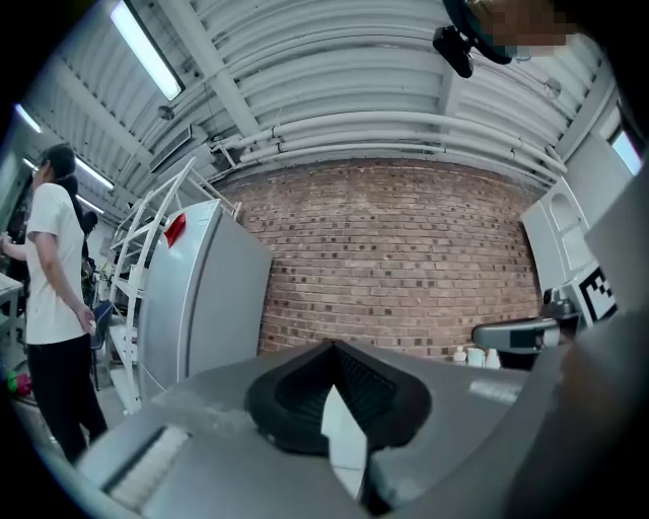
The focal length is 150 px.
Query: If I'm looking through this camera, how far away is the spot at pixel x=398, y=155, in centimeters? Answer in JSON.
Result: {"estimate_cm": 121.9}
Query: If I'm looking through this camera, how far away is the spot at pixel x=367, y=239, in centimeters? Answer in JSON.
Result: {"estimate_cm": 101.3}
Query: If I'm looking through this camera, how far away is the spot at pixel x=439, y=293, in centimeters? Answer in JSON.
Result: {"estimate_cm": 80.4}
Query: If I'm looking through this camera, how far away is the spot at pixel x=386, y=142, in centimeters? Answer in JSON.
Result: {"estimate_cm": 108.8}
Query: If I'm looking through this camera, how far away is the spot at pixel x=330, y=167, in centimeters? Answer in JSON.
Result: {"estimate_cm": 133.0}
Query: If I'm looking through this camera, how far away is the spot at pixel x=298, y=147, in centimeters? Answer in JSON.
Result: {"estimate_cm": 119.8}
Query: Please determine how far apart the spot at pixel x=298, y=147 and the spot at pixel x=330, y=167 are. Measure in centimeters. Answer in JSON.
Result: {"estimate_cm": 35.0}
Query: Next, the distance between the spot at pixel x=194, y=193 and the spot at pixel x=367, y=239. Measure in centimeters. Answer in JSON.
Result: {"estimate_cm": 140.4}
